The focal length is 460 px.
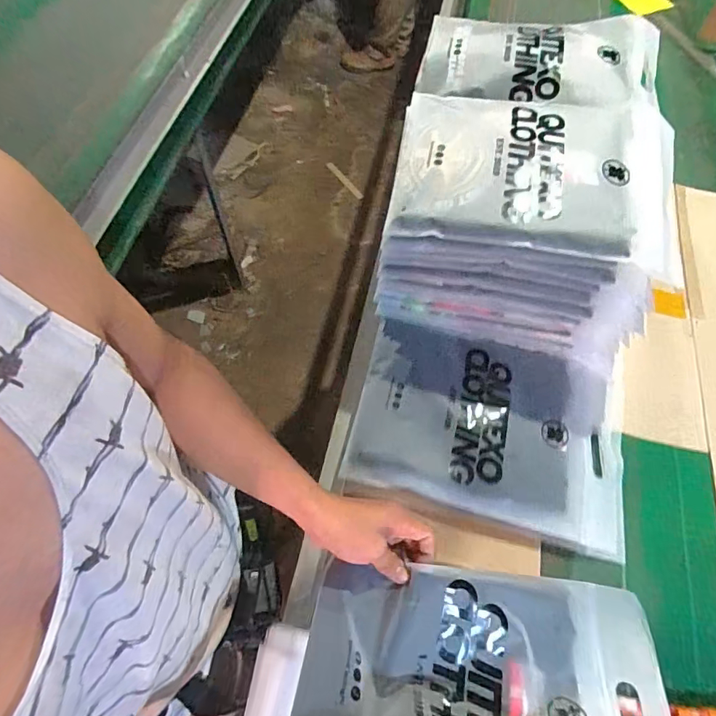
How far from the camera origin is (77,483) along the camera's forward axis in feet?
0.84

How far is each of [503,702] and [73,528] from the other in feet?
1.31

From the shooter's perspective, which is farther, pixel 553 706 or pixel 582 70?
pixel 582 70

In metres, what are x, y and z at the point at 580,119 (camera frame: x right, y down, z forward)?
(0.295, -0.316, 0.594)

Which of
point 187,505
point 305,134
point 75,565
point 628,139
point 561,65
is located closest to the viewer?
point 75,565

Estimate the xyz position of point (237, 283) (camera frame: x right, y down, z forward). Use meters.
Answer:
(-0.445, -0.276, 1.691)

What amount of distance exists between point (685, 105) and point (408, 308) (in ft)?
2.96

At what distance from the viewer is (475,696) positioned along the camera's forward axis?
0.43 meters

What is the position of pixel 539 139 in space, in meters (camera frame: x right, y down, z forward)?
(0.234, -0.281, 0.577)

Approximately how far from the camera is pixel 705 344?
2.409 ft

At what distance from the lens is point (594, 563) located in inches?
22.90

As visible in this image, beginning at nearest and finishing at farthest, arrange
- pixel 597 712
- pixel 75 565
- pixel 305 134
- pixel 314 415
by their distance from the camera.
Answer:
1. pixel 75 565
2. pixel 597 712
3. pixel 314 415
4. pixel 305 134

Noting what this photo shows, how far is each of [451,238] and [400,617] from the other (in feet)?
1.35

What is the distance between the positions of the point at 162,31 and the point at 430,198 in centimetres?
92.6

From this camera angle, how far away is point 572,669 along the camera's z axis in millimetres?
453

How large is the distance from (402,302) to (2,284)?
0.50 meters

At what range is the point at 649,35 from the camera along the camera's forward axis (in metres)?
0.69

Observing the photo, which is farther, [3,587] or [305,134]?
[305,134]

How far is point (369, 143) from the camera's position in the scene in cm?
209.5

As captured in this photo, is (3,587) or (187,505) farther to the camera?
(187,505)

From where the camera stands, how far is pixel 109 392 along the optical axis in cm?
27.3

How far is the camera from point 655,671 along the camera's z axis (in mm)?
454

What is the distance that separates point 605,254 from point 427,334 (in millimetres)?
250
